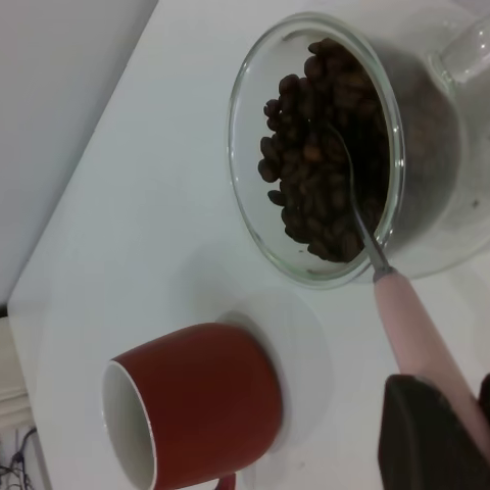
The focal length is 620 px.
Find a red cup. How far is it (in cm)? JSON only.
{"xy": [194, 395], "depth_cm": 34.1}
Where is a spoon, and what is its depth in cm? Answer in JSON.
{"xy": [423, 356], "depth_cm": 13.3}
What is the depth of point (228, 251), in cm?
39.9
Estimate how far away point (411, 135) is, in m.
0.172
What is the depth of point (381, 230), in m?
0.188
